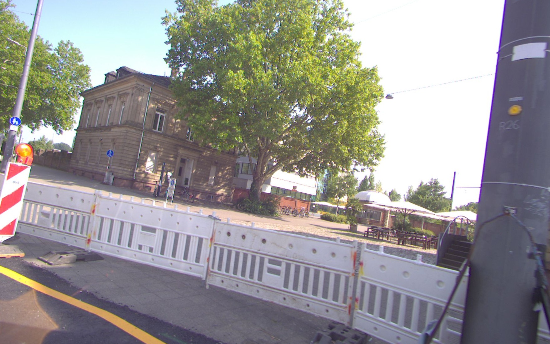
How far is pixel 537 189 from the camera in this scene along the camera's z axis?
7.55 feet

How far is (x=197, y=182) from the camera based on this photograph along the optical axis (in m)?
32.7

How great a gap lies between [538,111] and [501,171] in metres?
0.48

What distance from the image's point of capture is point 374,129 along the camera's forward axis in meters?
28.5

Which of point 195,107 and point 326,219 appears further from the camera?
point 326,219

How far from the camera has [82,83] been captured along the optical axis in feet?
131

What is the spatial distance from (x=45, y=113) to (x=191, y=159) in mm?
25951

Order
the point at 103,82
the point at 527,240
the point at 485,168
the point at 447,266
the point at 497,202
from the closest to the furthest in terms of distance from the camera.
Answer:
the point at 527,240
the point at 497,202
the point at 485,168
the point at 447,266
the point at 103,82

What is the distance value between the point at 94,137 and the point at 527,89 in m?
37.4

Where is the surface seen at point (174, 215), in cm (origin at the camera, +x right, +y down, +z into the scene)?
(-429, 178, 1307)

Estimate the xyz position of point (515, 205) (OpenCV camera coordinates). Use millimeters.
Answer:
(1766, 239, 2315)

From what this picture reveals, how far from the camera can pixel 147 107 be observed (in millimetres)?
28305

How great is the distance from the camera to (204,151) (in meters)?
33.2

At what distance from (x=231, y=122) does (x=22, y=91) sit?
1052 inches

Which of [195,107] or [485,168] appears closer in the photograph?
[485,168]

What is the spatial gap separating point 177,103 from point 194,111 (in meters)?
2.42

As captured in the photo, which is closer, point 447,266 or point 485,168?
point 485,168

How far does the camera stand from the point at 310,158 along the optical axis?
119ft

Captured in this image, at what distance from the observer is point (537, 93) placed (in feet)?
7.78

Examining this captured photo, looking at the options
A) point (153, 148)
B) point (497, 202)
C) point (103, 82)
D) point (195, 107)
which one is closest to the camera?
point (497, 202)

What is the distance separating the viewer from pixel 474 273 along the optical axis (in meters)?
9.24

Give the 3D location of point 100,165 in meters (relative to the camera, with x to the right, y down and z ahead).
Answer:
(-17.26, -0.58, 30.10)

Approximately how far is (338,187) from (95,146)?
2810 centimetres
